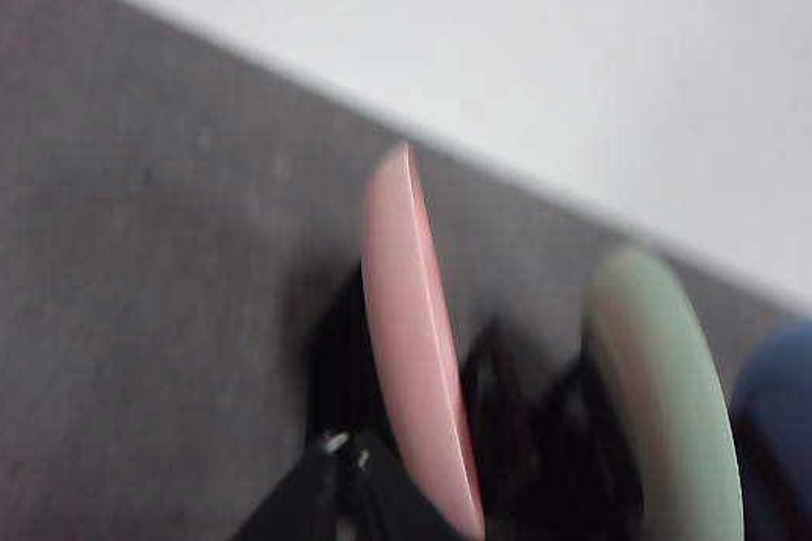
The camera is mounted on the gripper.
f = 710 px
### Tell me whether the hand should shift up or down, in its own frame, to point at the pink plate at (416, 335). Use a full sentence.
In the gripper's frame, pointing straight at the pink plate at (416, 335) requires the gripper to move down.

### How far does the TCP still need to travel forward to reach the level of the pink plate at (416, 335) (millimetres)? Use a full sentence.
Along the tool axis, the pink plate at (416, 335) sits beyond the tool tip by 133 millimetres.

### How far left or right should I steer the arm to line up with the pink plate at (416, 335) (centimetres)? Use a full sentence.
The lateral shift required before the jaws line up with the pink plate at (416, 335) is 2.5 centimetres right.

